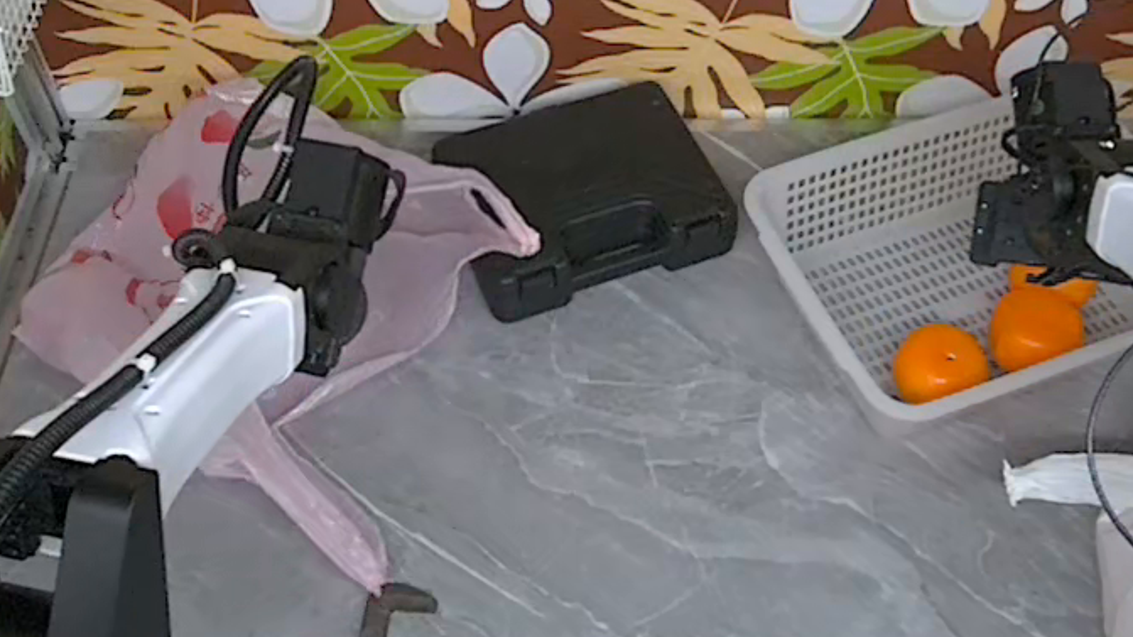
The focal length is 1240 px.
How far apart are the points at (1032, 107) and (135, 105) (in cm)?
85.9
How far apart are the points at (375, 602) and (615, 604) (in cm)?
17.8
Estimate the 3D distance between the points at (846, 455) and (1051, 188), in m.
0.304
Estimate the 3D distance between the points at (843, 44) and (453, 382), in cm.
49.9
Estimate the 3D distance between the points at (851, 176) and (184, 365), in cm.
67.0
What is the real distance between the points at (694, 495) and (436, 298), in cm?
26.8
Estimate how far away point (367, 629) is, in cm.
90.6
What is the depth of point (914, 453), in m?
1.002
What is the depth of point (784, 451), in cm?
100.8
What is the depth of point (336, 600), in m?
0.919
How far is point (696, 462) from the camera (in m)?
1.001
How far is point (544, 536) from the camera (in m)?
0.961
